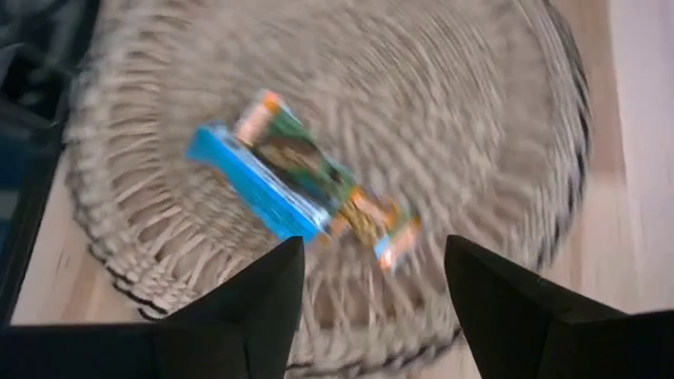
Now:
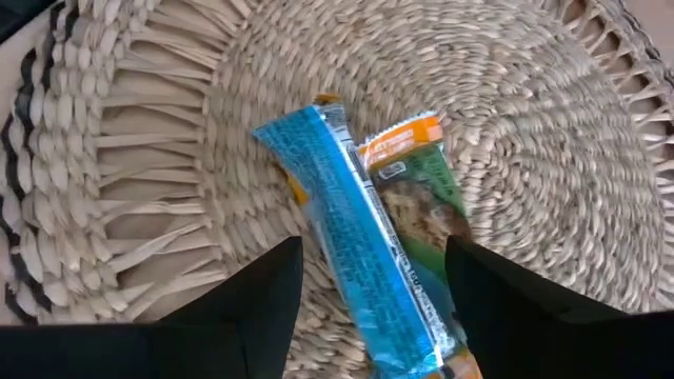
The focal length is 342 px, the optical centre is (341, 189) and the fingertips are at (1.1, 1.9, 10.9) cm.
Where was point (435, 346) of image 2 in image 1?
[309, 218]
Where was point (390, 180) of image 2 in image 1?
[261, 141]
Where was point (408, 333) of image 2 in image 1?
[291, 218]
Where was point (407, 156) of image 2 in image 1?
[267, 123]
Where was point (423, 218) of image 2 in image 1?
[282, 152]
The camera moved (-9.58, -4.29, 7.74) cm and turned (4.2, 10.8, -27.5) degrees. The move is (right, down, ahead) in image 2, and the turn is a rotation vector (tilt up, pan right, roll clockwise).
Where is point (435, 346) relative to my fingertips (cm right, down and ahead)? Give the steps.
Same point in image 1: (309, 218)
Lens distortion: small
Without the rotation = (309, 218) rotated by (-4.2, -10.8, 27.5) degrees = (227, 210)
Shift in x = 227 - 435 = -208 px
Pixels from centre = 227 - 341 = -114 px
Depth = (focal length × move right - pixels from centre × move ahead) / shift = (342 × (-9.58) - (-114) × 7.74) / (-208) = (-3276.36 - (-882.36)) / (-208) = -2394 / (-208) = 11.5 cm
Right of the camera = (x - centre x) × depth / focal length = (435 - 341) × 11.5 / 342 = 3.2 cm
Down from the camera = (y - centre y) × depth / focal length = (346 - 189) × 11.5 / 342 = 5.3 cm
Offset = (right, down, depth) - fingertips = (3.2, 5.3, 11.5) - (1.1, 1.9, 10.9) = (2.1, 3.4, 0.6) cm
Between the fingers? no
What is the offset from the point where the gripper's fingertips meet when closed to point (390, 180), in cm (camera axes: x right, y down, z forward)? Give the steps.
Same point in image 1: (261, 141)
Lens distortion: small
Without the rotation = (261, 141) rotated by (-4.2, -10.8, 27.5) degrees = (221, 115)
Shift in x = 221 - 390 = -169 px
Pixels from centre = 221 - 341 = -120 px
Depth = (focal length × move right - pixels from centre × move ahead) / shift = (342 × (-9.58) - (-120) × 7.74) / (-169) = (-3276.36 - (-928.8)) / (-169) = -2347.56 / (-169) = 13.9 cm
Right of the camera = (x - centre x) × depth / focal length = (390 - 341) × 13.9 / 342 = 2.0 cm
Down from the camera = (y - centre y) × depth / focal length = (180 - 189) × 13.9 / 342 = -0.4 cm
Offset = (right, down, depth) - fingertips = (2.0, -0.4, 13.9) - (1.1, 1.9, 10.9) = (0.9, -2.3, 3.0) cm
Between the fingers? no
